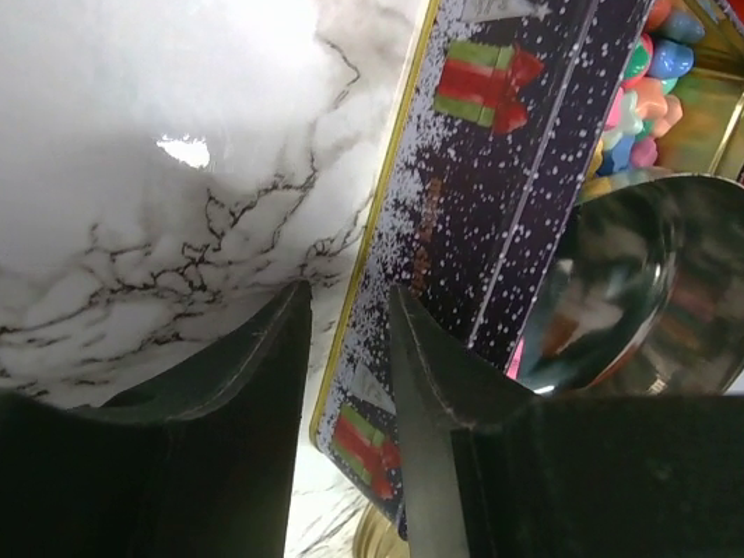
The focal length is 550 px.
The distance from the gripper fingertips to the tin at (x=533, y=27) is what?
About 0.082 metres.
